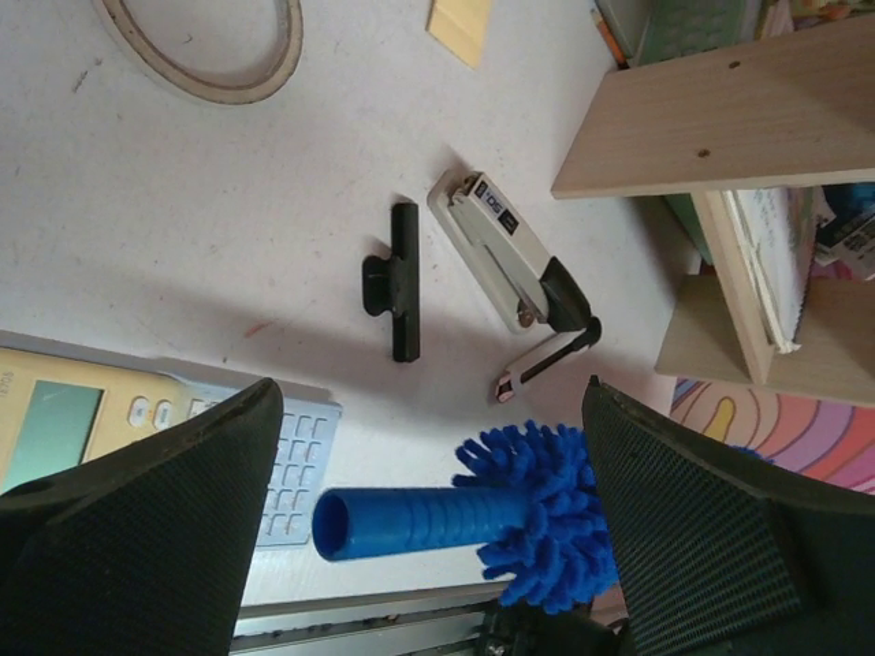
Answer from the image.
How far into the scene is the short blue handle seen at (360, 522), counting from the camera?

around 18.1 cm

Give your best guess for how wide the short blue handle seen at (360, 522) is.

around 2.2 cm

